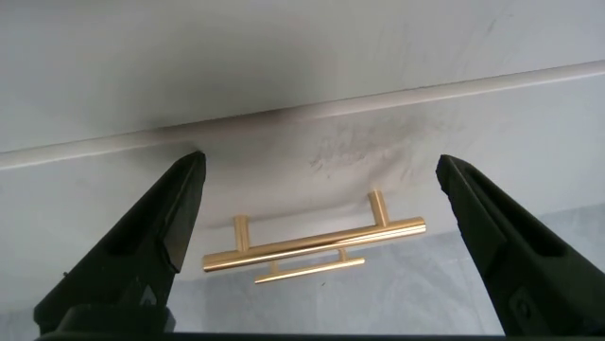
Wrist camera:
Where along the depth axis is the point at (371, 322), counting from the camera?

53.3 centimeters

